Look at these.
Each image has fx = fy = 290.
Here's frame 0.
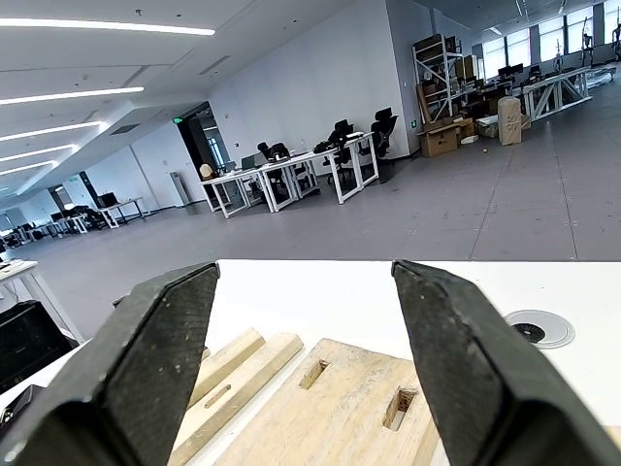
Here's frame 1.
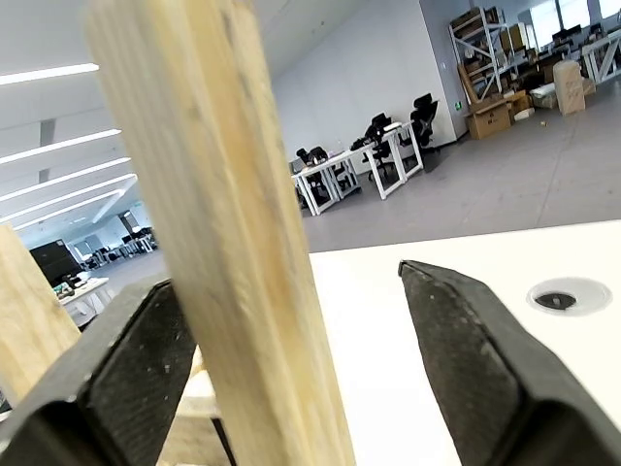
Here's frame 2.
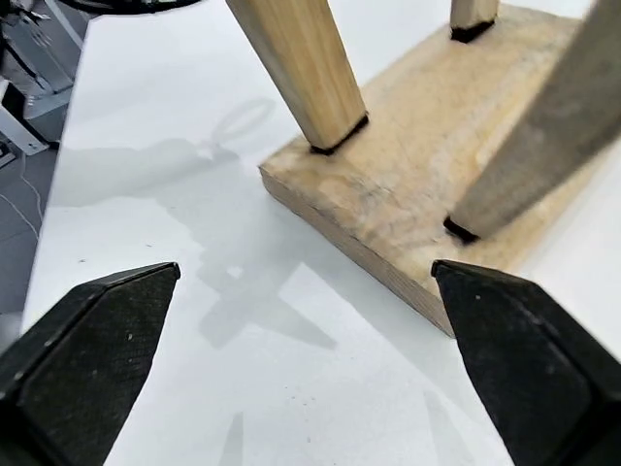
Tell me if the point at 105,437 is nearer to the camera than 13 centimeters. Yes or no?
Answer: yes
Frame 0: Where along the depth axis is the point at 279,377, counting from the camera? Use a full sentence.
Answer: The distance from the camera to the point at 279,377 is 34.2 centimeters.
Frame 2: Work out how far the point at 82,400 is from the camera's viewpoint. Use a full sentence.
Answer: The point at 82,400 sits 6.0 centimeters from the camera.
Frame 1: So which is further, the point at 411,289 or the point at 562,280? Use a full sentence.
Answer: Of the pair the point at 411,289 and the point at 562,280, the one farther out is the point at 562,280.
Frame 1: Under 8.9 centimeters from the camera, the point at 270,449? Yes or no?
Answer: yes
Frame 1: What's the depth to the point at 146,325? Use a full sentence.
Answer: From where the picture was taken, the point at 146,325 is about 6.4 centimeters away.
